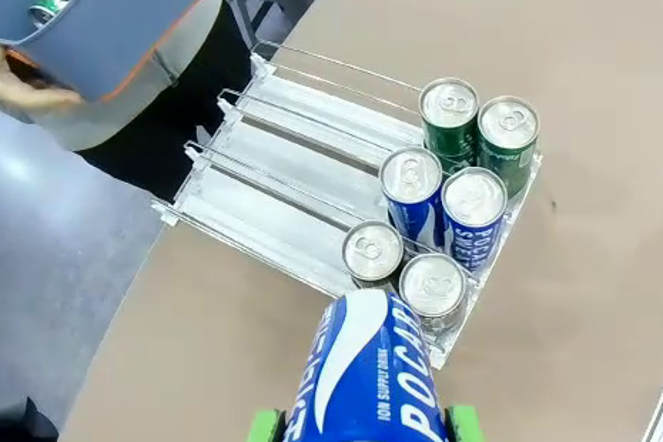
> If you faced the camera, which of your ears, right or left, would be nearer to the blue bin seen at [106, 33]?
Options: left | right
right
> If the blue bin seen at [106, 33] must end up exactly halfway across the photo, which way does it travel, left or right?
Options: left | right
right
